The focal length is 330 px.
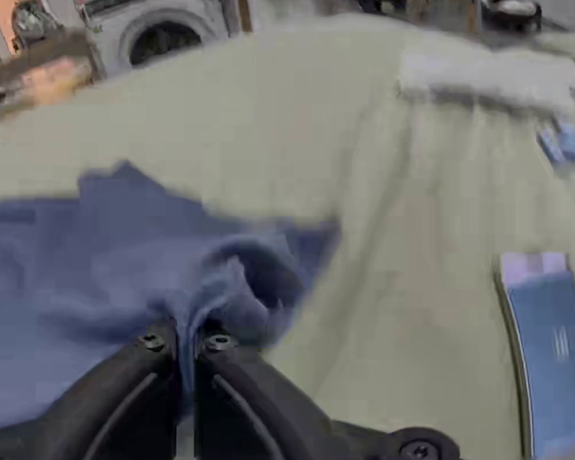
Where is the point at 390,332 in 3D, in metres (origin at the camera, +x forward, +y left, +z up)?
(0.207, -0.069, -0.066)

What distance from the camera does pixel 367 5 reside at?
3.401 m

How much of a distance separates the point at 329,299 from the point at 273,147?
0.208 metres

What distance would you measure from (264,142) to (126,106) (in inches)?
13.94

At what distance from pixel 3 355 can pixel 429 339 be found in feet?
0.890

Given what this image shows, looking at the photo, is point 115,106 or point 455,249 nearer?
point 455,249

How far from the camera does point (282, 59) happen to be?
61.7 centimetres

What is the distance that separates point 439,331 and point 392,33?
73.3 centimetres

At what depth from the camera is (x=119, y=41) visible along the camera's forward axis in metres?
1.120

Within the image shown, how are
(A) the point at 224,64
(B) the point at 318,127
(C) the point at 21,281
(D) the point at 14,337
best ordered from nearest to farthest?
(D) the point at 14,337, (C) the point at 21,281, (B) the point at 318,127, (A) the point at 224,64

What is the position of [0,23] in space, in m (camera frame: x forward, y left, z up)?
(3.558, 5.152, 3.858)

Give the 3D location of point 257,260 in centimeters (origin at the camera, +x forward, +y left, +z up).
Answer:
(18.1, 1.6, -1.7)

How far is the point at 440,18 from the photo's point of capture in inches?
125.91

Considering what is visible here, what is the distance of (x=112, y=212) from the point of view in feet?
0.769

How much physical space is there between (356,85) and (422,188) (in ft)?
0.824

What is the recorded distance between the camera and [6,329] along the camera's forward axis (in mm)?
155

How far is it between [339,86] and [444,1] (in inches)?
178.54

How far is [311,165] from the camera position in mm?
340

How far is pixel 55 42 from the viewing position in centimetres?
104.7

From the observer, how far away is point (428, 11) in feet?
11.551

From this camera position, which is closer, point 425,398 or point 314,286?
point 425,398

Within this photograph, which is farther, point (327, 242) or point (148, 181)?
point (148, 181)

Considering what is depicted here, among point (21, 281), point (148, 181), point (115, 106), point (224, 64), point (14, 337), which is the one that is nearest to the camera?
point (14, 337)
